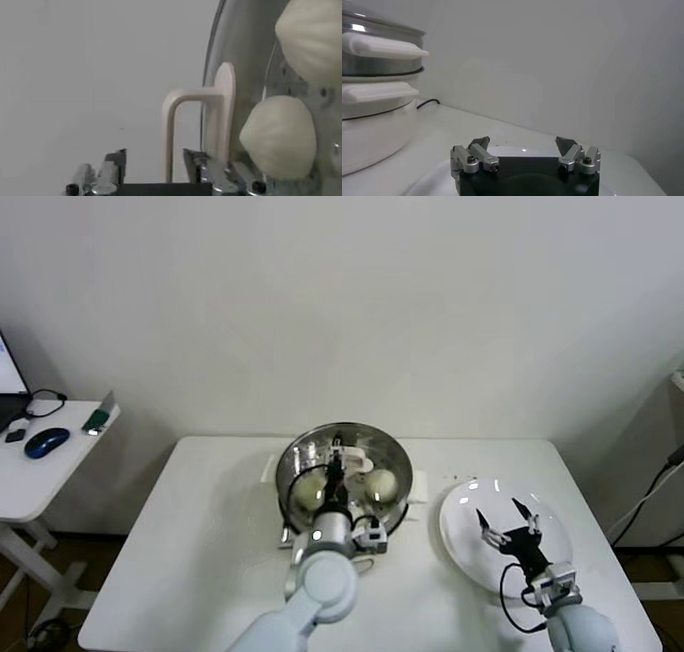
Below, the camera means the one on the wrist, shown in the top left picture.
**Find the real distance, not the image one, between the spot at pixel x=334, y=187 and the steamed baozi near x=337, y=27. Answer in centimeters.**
12.7cm

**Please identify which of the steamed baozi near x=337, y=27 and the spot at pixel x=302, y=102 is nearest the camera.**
The steamed baozi near x=337, y=27

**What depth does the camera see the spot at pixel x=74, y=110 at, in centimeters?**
49.8cm

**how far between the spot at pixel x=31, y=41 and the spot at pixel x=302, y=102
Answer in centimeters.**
43.3cm

